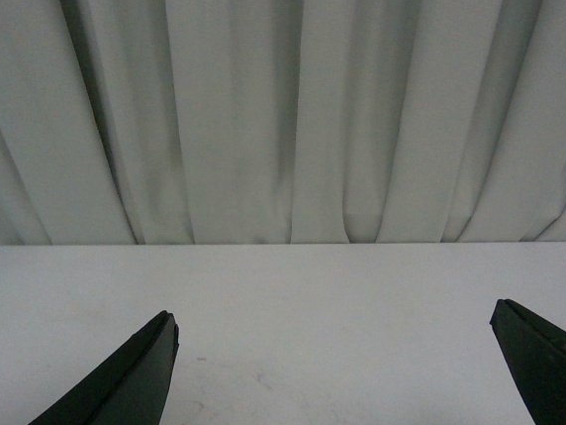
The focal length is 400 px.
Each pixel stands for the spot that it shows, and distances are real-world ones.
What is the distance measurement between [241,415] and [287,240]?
28.1 cm

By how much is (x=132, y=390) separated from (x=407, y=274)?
0.496 metres

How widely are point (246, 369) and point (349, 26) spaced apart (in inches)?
14.28

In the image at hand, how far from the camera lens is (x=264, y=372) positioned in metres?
0.390

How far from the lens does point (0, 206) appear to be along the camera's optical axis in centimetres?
55.3

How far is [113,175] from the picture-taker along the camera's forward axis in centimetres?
53.8

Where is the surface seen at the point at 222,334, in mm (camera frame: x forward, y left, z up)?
(436, 68, -136)

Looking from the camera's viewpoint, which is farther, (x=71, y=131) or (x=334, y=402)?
(x=71, y=131)

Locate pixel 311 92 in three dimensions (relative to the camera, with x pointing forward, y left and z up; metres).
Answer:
(0.439, -0.031, 0.132)

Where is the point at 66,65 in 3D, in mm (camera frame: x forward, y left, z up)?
(436, 237, 161)

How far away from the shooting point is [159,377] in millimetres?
88

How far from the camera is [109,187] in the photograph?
0.532 meters

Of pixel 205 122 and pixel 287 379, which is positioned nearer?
pixel 287 379

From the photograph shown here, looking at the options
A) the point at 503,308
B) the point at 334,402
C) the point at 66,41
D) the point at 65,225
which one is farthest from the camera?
the point at 65,225

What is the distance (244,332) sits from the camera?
17.28 inches

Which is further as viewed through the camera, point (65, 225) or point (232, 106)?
point (65, 225)

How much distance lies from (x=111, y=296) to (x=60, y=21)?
0.315 meters

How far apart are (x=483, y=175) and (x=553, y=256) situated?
17.9 cm

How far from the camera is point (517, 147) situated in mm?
473

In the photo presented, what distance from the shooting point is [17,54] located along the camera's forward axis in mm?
427

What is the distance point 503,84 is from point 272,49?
0.267 meters

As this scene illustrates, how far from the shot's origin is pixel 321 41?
0.409m

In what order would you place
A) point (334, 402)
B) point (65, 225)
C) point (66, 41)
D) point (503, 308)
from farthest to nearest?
point (65, 225)
point (66, 41)
point (334, 402)
point (503, 308)
